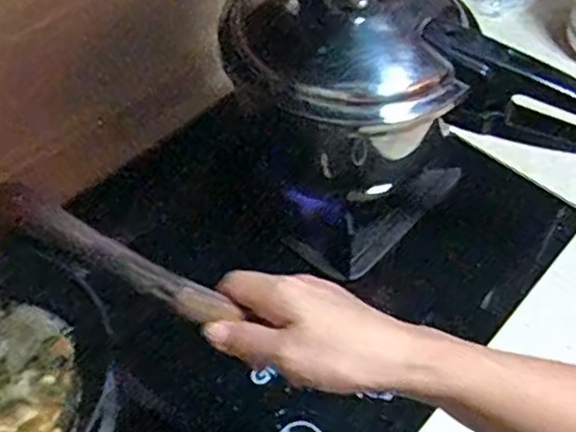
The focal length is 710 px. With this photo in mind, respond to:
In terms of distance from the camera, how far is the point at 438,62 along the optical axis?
611mm

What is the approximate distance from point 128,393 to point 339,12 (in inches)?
14.83

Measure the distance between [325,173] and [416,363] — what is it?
1.109 feet

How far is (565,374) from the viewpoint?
411mm

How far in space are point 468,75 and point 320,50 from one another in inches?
5.11

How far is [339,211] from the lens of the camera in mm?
713

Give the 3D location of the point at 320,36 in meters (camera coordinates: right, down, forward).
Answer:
(0.030, -0.155, 0.617)

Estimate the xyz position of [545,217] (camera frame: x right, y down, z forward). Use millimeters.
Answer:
(301, 2, 808)

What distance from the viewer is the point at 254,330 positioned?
1.415ft

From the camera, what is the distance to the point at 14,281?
611mm

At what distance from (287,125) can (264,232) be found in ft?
0.39

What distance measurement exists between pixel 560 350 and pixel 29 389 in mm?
554

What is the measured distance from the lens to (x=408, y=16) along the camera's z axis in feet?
2.06

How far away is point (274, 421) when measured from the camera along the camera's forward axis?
63.4 centimetres

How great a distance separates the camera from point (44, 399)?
551 mm

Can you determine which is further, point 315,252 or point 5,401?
point 315,252

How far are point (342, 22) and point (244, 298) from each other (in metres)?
0.29

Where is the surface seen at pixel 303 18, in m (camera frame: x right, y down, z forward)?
(0.015, -0.170, 0.620)

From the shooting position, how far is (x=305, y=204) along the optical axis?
0.71 m
